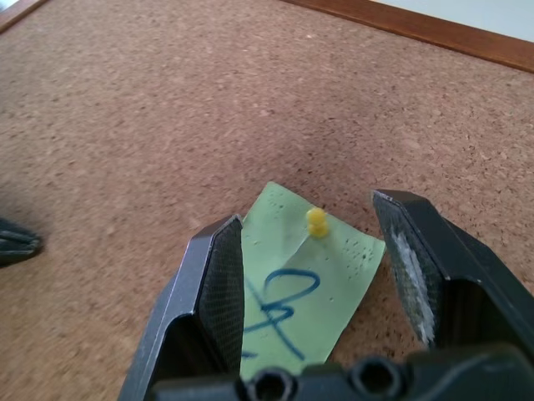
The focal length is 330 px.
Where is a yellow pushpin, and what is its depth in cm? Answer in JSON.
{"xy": [317, 221], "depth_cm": 13.2}
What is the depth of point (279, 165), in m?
0.159
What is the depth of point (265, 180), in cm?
15.5
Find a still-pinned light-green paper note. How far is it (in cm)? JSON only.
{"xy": [301, 284], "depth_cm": 13.0}
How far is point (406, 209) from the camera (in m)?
0.077
